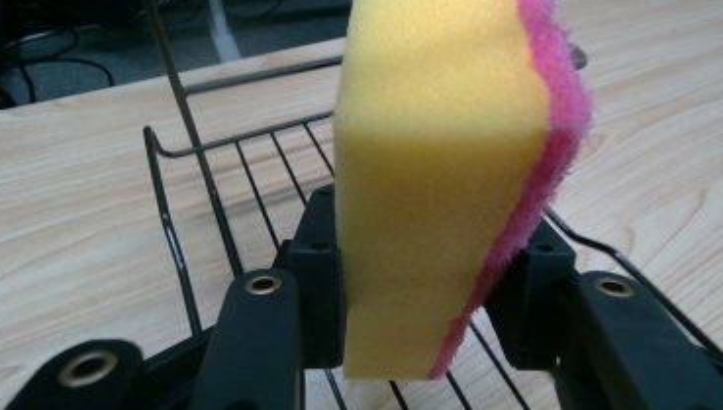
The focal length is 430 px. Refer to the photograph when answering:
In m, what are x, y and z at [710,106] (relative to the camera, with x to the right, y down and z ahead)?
(0.253, -0.071, 0.299)

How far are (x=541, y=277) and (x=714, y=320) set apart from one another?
7.11 inches

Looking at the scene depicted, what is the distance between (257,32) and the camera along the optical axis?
1.540 meters

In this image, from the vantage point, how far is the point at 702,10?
39.8cm

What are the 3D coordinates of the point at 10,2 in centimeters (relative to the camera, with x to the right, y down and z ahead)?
(-118.9, -68.5, 144.3)

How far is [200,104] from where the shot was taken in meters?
0.276

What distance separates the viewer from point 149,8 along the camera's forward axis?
0.155 metres

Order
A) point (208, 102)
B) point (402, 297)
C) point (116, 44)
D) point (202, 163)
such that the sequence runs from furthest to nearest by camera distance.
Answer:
point (116, 44) → point (208, 102) → point (202, 163) → point (402, 297)

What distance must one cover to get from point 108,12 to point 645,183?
1.448 metres

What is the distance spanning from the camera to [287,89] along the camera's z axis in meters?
0.289

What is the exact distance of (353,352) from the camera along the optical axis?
0.099 meters

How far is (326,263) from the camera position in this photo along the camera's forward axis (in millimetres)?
73

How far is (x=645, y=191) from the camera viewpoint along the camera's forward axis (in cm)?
24.4

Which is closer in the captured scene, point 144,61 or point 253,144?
point 253,144

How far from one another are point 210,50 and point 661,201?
4.944ft

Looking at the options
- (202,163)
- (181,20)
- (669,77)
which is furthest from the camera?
(181,20)

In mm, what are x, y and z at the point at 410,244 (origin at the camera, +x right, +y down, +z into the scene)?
(8, 6, 66)

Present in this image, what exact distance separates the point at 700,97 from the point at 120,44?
1653 mm

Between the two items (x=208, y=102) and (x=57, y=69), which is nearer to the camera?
(x=208, y=102)

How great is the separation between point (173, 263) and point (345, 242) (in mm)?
160

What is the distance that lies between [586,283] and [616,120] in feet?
0.856

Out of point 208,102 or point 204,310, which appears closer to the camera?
point 204,310

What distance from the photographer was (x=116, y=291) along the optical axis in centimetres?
19.2
